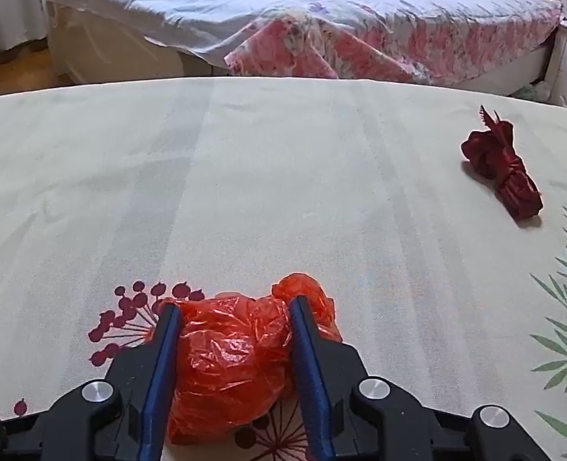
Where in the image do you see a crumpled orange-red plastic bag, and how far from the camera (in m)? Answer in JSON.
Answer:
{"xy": [229, 365], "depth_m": 0.110}

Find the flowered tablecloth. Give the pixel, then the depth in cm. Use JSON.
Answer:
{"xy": [163, 179], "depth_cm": 22.8}

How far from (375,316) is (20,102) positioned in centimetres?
34.7

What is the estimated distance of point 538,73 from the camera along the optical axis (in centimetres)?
145.1

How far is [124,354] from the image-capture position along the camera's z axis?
9.1cm

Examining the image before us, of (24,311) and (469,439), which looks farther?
(24,311)

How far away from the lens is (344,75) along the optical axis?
0.57m

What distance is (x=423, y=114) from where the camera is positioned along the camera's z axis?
0.31 metres

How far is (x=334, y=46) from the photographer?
533mm

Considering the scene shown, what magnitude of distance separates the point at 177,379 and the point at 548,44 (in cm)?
190.3

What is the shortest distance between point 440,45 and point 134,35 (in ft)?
2.25

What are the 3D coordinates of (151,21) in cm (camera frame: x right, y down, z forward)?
(-25.1, -41.1, 69.1)

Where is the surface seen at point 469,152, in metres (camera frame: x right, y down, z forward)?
(0.126, -0.051, 0.250)

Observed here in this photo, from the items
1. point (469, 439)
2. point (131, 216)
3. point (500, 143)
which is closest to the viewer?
point (469, 439)

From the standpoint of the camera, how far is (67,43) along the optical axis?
5.088 ft

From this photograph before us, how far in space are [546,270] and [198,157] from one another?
0.22 meters

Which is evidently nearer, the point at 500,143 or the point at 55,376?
the point at 55,376

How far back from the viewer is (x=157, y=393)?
0.08m

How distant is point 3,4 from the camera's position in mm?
1778

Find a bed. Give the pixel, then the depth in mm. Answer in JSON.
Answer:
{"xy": [328, 0], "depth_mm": 604}
